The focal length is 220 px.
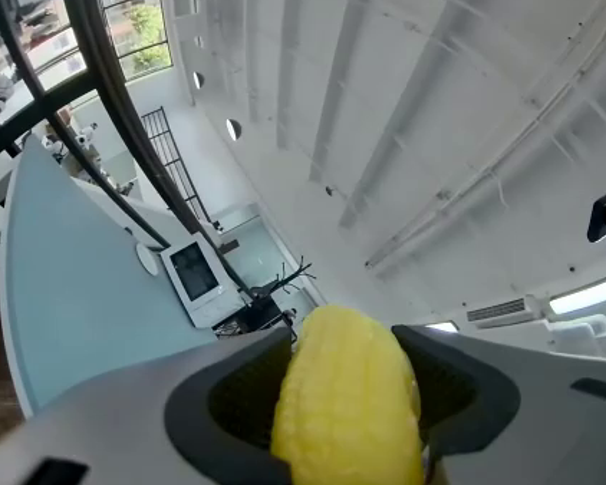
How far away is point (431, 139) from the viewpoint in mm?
2158

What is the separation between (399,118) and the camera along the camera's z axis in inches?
91.81

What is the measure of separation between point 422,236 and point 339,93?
9.045ft

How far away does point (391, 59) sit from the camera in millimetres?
2037

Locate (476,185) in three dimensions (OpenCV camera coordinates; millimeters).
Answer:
(1751, -562, 1732)

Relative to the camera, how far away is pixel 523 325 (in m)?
1.411

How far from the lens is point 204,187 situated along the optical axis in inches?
213.22

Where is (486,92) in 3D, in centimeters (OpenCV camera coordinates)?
(167.8, -140.9, 130.4)

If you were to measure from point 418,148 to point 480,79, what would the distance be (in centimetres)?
116.2

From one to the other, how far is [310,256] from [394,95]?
364.8cm

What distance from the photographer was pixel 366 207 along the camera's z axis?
4.070m

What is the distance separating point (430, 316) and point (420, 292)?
24.23 inches

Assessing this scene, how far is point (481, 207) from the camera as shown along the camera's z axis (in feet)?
6.228

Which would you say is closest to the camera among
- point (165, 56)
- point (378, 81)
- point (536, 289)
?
point (536, 289)

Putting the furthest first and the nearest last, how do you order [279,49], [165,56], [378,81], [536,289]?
[165,56] → [279,49] → [378,81] → [536,289]

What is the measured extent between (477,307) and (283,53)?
17.428ft

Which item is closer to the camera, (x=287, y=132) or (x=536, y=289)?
(x=536, y=289)

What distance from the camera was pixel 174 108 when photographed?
19.868 feet

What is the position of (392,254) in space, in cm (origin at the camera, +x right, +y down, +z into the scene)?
(159.0, 23.7, 364.6)

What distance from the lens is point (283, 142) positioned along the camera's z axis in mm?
5701

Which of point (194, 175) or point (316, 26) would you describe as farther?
point (194, 175)

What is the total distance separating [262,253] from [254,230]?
70.9 cm

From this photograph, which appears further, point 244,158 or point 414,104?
point 244,158
